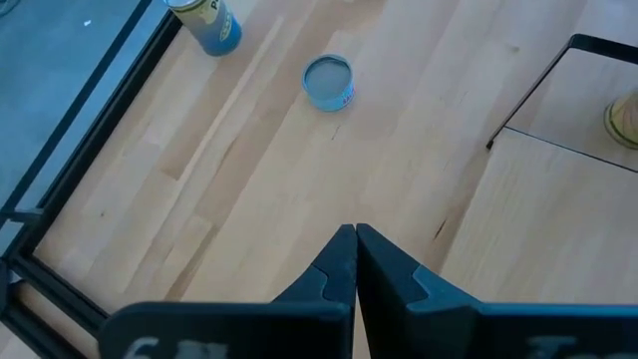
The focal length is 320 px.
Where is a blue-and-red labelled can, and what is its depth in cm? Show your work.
Pixel: (326, 83)
Endpoints: (317, 57), (342, 107)
Size in the image = sqrt((342 - 317)^2 + (107 - 57)^2) = 56 px
True size ≈ 7.3 cm
Distance from the camera = focal length * true size / size in the image = 320 * 7.3 / 56 = 41.7 cm
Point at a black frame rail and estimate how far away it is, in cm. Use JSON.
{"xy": [23, 322], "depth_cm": 41.4}
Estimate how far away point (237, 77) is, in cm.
47.1
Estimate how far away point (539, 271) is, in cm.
29.6
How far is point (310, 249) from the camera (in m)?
0.387
